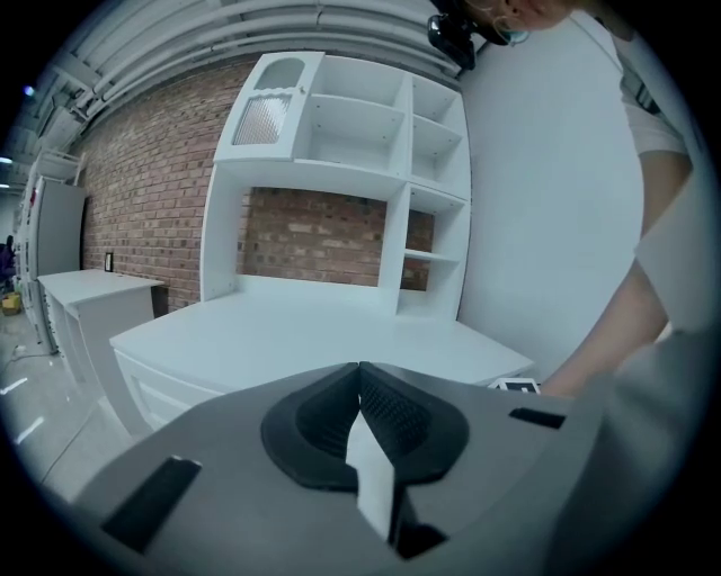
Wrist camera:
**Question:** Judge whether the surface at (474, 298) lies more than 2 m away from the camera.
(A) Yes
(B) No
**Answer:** (B)

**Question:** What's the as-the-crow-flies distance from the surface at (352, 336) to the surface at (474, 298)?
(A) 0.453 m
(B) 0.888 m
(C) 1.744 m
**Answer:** (B)

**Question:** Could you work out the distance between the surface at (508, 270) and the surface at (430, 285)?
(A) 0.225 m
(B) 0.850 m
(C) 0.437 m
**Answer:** (C)

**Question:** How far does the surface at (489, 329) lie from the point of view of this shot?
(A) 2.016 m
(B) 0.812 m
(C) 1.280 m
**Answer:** (B)

